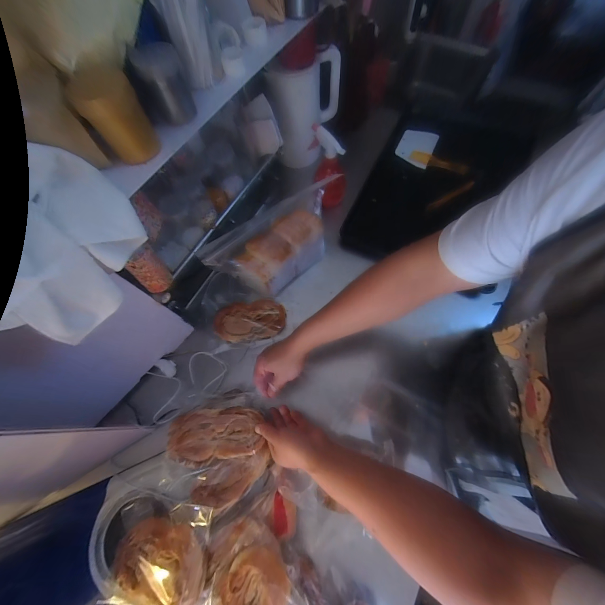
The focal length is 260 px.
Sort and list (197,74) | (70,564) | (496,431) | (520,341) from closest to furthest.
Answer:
(520,341), (496,431), (197,74), (70,564)

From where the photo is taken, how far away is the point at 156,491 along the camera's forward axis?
46.1cm

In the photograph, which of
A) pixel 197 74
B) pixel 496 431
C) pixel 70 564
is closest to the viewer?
pixel 496 431

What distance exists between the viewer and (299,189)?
79.3 centimetres

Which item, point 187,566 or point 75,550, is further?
point 75,550

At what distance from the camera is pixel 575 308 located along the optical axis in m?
0.221

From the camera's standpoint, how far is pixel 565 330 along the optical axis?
0.229 metres

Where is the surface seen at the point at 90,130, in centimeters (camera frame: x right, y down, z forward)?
(-24.6, -20.0, 29.9)

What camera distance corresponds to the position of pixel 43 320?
0.908 ft

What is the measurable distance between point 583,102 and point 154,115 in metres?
2.457

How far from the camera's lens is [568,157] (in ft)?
0.697

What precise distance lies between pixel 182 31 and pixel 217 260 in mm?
314

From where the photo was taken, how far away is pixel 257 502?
444 mm

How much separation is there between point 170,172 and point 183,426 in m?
0.504

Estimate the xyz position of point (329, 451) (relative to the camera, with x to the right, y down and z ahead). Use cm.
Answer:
(4.0, 22.4, 38.7)

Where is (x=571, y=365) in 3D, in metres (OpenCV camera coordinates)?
(0.224, 0.053, 0.214)

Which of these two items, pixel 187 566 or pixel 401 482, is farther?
pixel 187 566

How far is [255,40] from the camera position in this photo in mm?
434

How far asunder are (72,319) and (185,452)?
298mm

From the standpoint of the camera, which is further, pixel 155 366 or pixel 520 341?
pixel 155 366

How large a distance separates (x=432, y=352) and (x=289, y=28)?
0.701 m

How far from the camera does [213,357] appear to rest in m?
0.593

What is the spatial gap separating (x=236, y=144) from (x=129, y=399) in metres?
0.628
